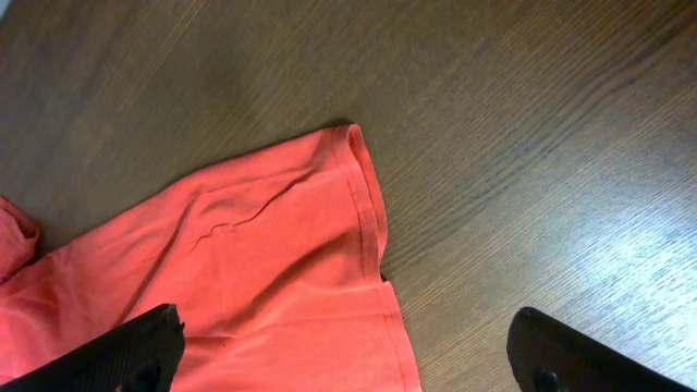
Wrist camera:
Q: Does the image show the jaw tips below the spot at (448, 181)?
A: yes
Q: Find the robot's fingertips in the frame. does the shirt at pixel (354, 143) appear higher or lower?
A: higher
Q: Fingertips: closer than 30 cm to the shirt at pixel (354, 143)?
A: yes
